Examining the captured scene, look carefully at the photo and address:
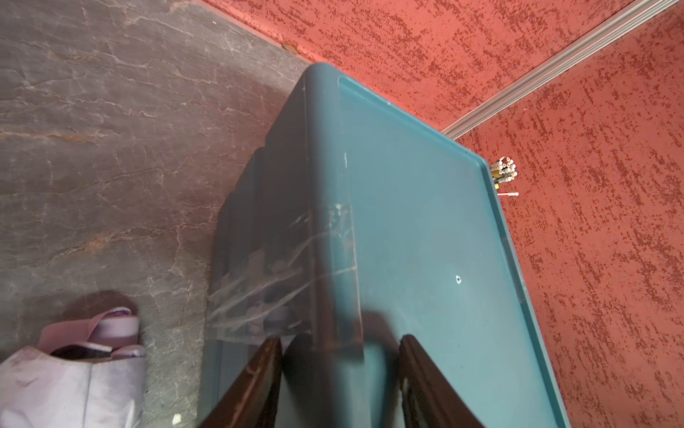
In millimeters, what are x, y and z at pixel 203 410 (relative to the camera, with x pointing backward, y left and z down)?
(-203, 115, 157)

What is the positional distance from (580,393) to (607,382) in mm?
54

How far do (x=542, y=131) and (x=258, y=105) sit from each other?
0.68 metres

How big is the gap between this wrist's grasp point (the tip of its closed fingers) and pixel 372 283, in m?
0.03

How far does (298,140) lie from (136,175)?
23.3 centimetres

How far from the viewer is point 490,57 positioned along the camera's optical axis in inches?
22.06

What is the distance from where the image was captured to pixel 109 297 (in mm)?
210

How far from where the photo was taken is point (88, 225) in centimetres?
21.7

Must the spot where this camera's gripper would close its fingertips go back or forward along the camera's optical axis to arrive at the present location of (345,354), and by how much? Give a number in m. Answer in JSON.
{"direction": "back", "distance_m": 0.020}

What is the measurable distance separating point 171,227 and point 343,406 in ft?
0.85

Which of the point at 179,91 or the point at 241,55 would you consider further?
the point at 241,55

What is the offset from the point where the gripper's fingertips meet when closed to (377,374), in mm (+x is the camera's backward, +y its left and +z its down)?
(10, -13, 4)

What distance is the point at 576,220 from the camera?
53.7 cm

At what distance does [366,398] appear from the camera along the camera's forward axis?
75mm

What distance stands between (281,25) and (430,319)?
51.5cm

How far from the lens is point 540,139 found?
0.61 metres

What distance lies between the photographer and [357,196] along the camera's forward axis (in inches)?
4.32

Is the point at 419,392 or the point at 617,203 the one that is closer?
the point at 419,392

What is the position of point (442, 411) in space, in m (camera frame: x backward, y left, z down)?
(-0.060, -0.026, 0.047)

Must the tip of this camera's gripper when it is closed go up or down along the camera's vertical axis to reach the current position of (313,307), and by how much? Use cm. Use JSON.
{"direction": "up", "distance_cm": 1.9}

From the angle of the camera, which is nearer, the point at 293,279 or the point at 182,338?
the point at 293,279

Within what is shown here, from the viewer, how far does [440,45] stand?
516 millimetres

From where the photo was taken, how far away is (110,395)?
160 millimetres

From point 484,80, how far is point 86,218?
0.79 metres

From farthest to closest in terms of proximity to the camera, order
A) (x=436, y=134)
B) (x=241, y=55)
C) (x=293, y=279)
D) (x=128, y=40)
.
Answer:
(x=241, y=55), (x=128, y=40), (x=436, y=134), (x=293, y=279)

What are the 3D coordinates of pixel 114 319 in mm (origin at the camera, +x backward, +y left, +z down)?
(-188, 177, 79)

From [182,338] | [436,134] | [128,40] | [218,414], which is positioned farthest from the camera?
[128,40]
